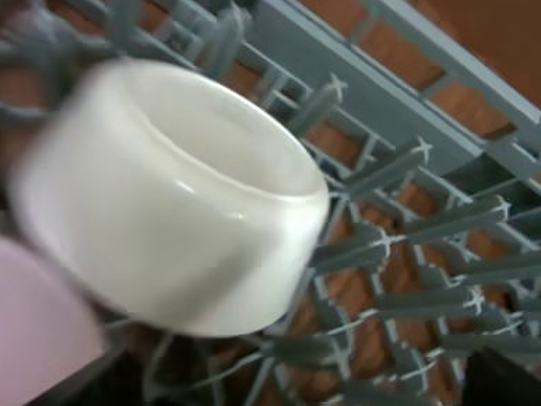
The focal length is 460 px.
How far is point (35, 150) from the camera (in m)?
0.15
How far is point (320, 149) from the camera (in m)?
0.29
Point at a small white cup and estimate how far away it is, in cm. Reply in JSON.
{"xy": [181, 199], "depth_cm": 14.0}
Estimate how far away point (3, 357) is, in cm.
13.1
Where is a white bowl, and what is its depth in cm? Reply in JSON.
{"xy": [208, 241], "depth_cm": 14.5}
